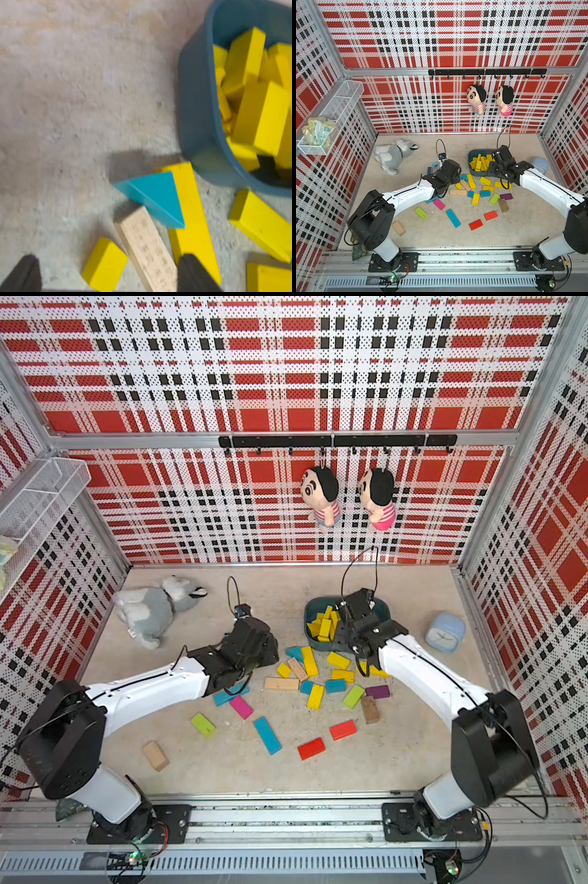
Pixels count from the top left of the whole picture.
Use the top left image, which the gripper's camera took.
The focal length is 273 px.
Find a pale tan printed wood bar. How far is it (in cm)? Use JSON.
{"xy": [149, 261], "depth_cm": 19.9}
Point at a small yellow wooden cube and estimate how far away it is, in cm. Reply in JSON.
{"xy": [105, 271], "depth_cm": 18.3}
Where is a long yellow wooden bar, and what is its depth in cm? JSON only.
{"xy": [190, 211], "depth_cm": 22.1}
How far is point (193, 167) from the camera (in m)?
0.24
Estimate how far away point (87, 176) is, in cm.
21.7
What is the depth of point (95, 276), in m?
0.18
